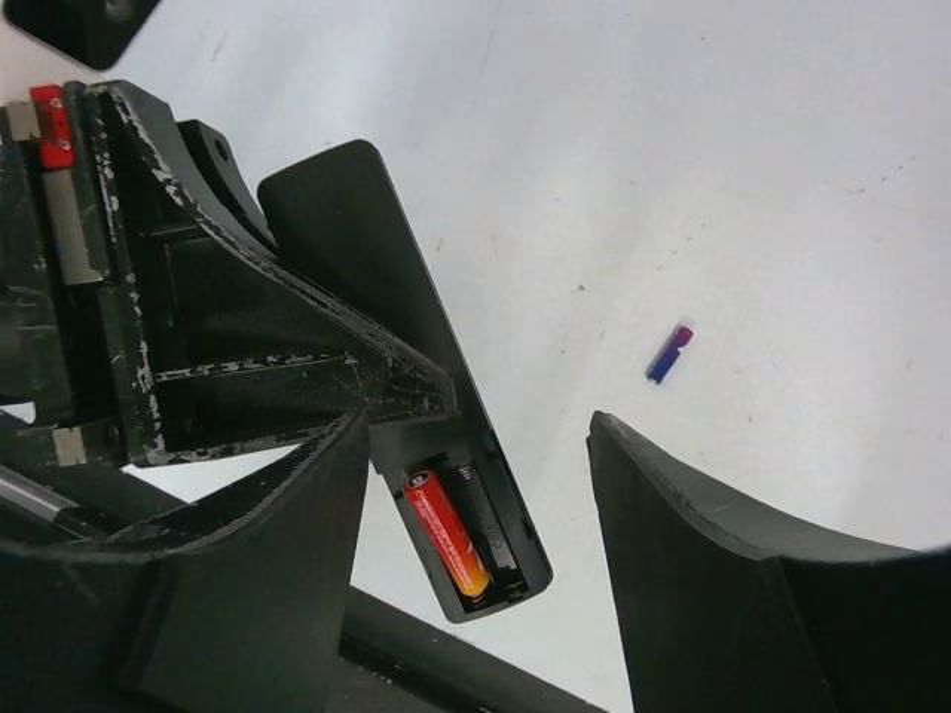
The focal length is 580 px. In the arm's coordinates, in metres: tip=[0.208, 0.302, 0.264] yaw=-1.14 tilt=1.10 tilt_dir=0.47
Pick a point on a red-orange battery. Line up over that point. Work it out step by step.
Red-orange battery: at (424, 490)
Where the gripper would land: (485, 434)
Error right in the image: about -0.019 m
Error up in the image: about -0.017 m
Image right, in the arm's axes = (cos(yaw), sin(yaw)) = (cos(-1.14), sin(-1.14)) = (0.418, -0.909)
Image up, in the arm's axes = (-sin(yaw), cos(yaw)) = (0.909, 0.418)
Move = error right * image right + error up * image up = -0.019 * (0.418, -0.909) + (-0.017) * (0.909, 0.418) = (-0.023, 0.010) m
Target = tip + move = (0.208, 0.302) + (-0.023, 0.010) = (0.185, 0.312) m
Length of the move = sqrt((-0.023)^2 + 0.010^2) = 0.025 m
Lined up before the move (within 0.02 m)? 0.025 >= 0.02, so no
